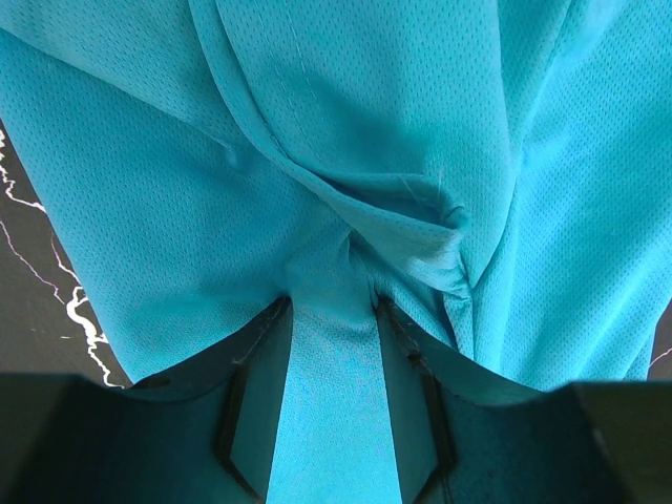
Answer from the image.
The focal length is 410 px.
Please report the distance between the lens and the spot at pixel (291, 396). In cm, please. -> 16.2 cm
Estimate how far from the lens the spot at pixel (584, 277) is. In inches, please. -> 5.8 in
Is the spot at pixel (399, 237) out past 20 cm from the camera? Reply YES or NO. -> NO
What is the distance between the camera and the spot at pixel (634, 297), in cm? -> 15.4 cm
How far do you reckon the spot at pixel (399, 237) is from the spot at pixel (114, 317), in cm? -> 9.8 cm
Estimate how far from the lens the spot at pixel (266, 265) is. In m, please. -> 0.134 m
